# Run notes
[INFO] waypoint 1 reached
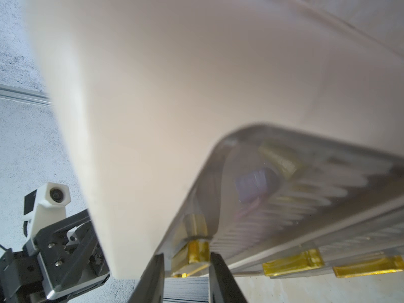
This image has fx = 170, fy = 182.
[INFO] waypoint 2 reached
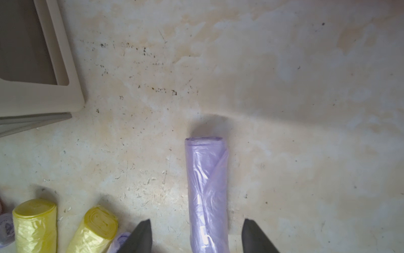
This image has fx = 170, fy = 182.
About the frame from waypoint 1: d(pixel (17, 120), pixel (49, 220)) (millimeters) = 555
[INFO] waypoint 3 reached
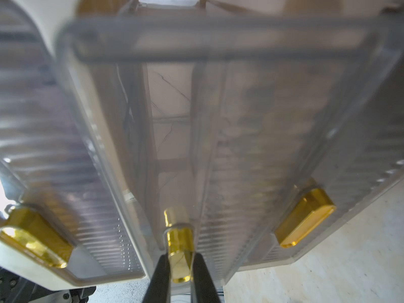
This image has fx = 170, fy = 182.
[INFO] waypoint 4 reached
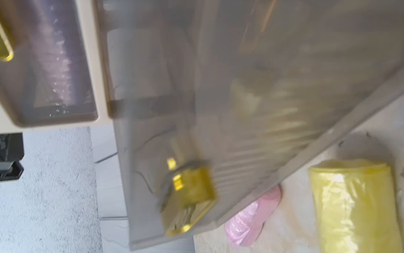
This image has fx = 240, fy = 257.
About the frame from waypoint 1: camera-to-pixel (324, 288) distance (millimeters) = 220
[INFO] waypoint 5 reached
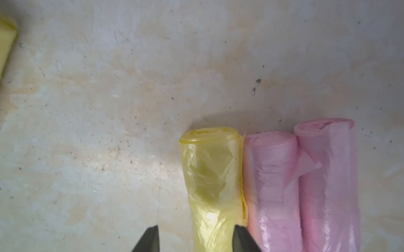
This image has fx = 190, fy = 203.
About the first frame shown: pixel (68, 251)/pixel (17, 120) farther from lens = pixel (17, 120)
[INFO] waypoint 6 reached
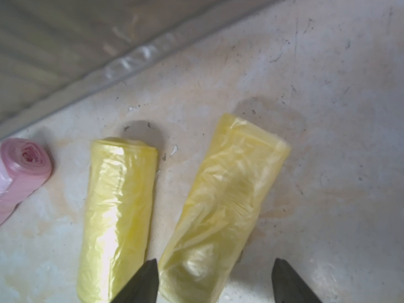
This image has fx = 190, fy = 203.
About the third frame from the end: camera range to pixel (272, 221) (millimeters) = 256
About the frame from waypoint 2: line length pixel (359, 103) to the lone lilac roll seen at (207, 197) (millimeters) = 148
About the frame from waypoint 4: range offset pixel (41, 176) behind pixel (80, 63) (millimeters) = 370
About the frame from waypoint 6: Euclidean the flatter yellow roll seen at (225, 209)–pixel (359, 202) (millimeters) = 74
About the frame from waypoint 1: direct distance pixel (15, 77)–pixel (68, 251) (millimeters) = 614
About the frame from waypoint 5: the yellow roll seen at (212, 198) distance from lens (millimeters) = 123
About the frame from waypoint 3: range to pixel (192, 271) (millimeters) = 77
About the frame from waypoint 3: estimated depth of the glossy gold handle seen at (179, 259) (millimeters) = 82
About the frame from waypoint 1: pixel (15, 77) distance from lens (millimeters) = 480
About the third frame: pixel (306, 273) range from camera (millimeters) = 181
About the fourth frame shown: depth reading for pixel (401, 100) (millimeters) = 141
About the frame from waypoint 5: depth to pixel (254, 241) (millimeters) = 81
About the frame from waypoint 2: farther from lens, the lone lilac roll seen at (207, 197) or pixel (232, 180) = pixel (232, 180)
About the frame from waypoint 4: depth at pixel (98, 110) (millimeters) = 190
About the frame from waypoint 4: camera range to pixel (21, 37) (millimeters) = 131
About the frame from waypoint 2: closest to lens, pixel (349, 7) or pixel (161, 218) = pixel (349, 7)
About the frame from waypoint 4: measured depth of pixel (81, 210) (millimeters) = 544
